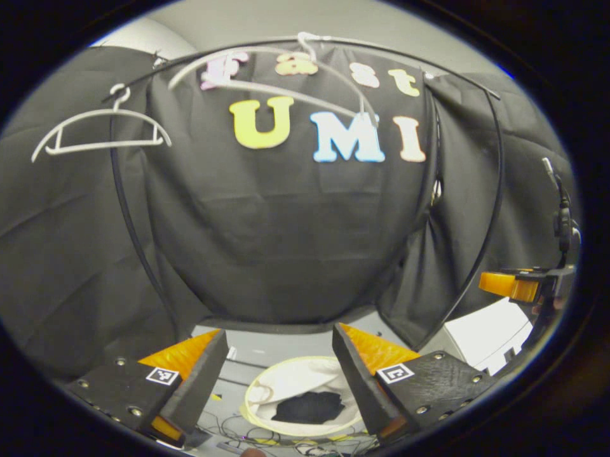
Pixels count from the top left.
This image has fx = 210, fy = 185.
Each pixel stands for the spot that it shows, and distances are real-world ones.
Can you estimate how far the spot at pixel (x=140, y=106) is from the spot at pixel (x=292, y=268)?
154.6 cm.

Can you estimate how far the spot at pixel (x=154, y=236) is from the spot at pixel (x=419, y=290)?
171.8 cm.

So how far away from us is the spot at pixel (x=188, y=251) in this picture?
102.0 cm.

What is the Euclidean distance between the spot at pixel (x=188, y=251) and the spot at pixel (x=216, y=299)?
40.6 cm.

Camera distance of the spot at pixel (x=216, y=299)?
113.6 cm.

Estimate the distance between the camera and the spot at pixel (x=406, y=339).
98.5 cm.

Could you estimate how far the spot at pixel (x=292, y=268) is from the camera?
108.8 cm.

